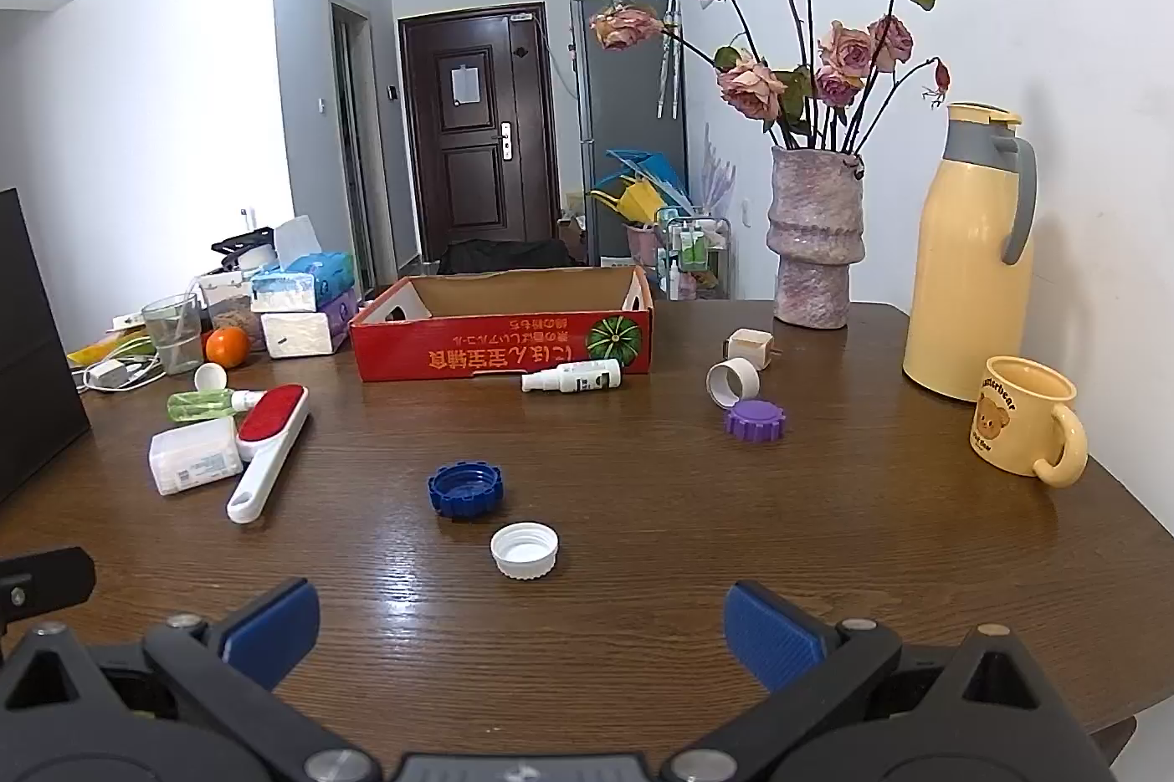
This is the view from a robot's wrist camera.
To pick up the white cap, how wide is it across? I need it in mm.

~45mm

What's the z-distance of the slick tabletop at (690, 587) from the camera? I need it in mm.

~359mm

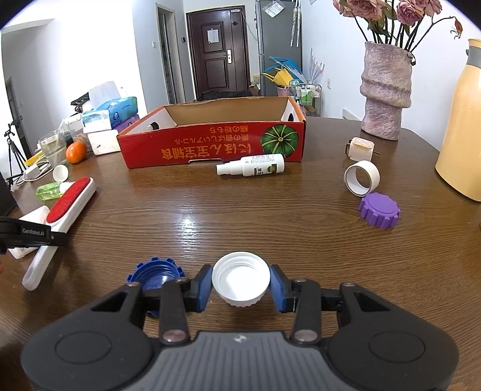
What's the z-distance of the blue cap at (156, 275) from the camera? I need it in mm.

~192mm

